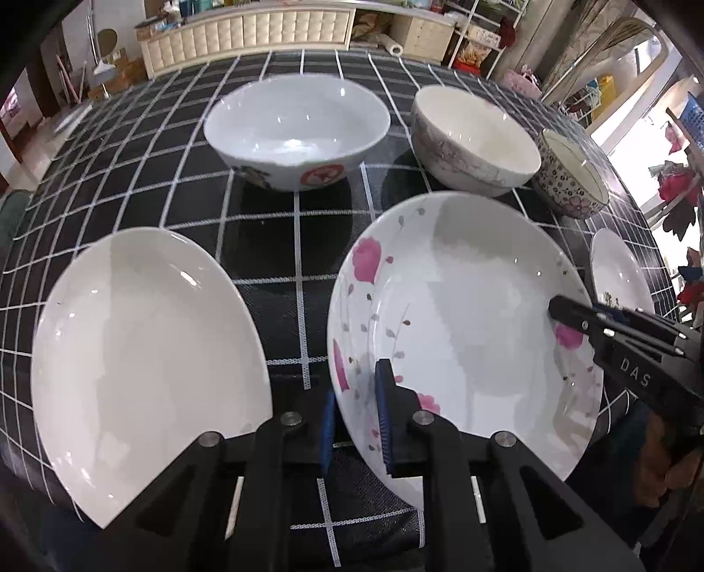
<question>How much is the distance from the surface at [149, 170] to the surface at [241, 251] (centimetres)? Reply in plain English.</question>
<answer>The actual distance between the surface at [149, 170] and the surface at [241, 251] is close to 14 centimetres.</answer>
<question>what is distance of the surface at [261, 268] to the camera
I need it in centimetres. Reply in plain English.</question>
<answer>The z-distance from the camera to the surface at [261, 268] is 15 centimetres.</answer>
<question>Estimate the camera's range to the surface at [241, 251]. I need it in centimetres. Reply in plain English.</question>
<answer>Along the camera's viewing axis, the surface at [241, 251] is 15 centimetres out.</answer>
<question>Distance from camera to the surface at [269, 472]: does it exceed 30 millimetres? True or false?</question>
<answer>True.</answer>
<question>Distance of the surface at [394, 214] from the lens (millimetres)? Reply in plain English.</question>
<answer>The surface at [394, 214] lies at roughly 133 millimetres from the camera.</answer>
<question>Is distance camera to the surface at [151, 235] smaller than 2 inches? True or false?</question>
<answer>False.</answer>
